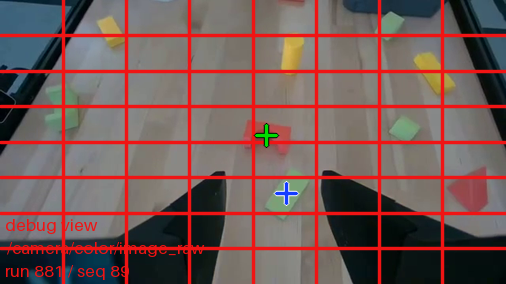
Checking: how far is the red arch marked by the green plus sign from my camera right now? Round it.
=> 36cm.
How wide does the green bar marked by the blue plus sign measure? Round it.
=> 3cm.
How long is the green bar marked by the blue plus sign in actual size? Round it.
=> 6cm.
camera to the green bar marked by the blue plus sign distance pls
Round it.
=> 32cm.
